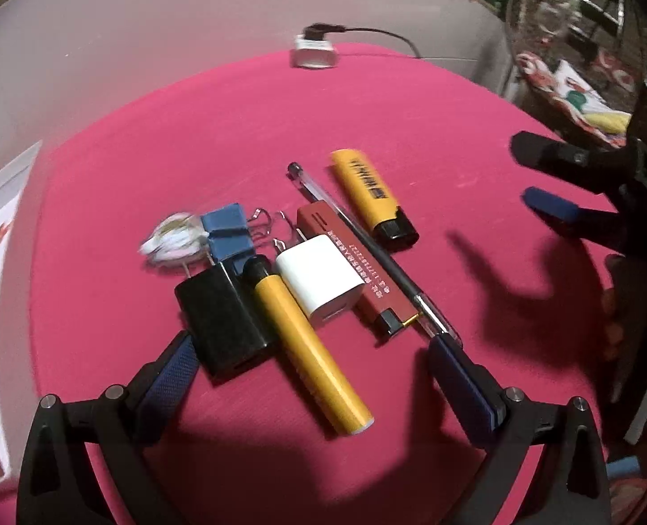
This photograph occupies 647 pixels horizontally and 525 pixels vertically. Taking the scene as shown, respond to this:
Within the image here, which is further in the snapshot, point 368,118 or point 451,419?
point 368,118

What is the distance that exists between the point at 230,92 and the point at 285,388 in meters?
0.287

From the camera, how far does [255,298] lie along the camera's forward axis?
0.345 ft

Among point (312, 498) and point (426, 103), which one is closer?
point (312, 498)

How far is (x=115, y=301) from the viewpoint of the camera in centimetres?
11.2

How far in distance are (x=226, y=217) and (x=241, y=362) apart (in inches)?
2.56

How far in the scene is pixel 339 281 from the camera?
0.343 feet

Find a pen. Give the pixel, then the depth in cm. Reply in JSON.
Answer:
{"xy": [376, 254], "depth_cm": 12.8}

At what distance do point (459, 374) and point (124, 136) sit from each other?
1.030 feet

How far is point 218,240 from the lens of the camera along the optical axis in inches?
4.49

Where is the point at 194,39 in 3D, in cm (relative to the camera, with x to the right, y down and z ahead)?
(-16.9, -29.9, 24.6)

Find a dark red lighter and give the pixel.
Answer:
(353,263)

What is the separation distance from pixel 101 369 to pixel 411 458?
5.68 inches

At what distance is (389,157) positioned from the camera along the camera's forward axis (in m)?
0.189

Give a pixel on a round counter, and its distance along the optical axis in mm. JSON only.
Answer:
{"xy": [407, 116], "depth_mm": 232}

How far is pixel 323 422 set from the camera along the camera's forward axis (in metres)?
0.095

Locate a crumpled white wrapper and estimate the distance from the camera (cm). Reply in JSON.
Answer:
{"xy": [172, 240], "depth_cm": 12.0}

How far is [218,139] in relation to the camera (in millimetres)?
191

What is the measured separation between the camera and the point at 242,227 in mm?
120

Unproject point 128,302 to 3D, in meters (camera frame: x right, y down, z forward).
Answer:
(-0.098, 0.021, 0.113)

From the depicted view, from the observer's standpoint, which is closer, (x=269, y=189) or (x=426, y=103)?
(x=269, y=189)
